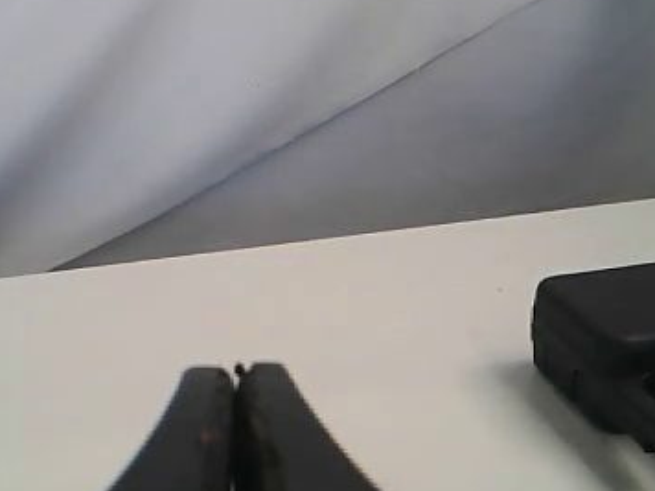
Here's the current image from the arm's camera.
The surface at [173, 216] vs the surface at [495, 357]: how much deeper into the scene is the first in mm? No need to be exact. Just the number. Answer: 363
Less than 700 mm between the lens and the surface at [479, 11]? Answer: no
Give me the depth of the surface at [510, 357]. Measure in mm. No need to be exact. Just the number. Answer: 571
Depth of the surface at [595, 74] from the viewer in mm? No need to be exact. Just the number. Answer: 1024
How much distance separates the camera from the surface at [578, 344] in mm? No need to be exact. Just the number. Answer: 498
